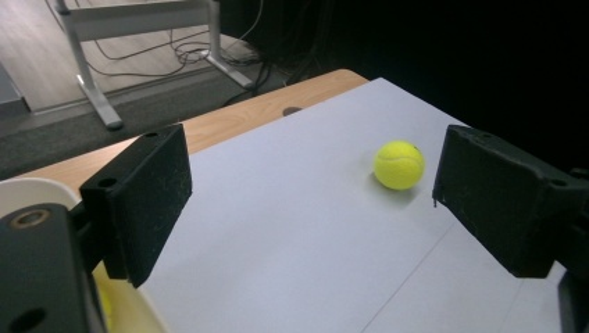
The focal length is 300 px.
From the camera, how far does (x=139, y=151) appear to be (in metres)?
0.079

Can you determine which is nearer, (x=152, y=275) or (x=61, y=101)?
(x=152, y=275)

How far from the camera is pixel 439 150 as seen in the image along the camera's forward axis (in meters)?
0.515

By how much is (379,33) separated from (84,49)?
1.896 metres

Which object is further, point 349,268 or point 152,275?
point 349,268

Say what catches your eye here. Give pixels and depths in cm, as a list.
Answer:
- ball (399,165): 38.5 cm

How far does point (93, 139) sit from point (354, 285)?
1.477 metres

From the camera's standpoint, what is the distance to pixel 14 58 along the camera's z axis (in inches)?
70.02

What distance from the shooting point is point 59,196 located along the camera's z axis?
6.83 inches

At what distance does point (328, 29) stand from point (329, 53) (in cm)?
12.4

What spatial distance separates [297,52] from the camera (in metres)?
1.886

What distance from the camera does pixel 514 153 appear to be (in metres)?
0.075

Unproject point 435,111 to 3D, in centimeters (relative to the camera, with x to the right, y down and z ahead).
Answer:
(29.0, -11.3, 61.8)

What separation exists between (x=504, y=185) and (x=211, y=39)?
214.9 centimetres

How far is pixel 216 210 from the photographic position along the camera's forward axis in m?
0.354

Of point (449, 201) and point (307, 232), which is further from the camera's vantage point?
point (307, 232)

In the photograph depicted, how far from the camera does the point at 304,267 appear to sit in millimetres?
318

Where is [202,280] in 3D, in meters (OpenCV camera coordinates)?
(-0.089, 0.110, 0.289)
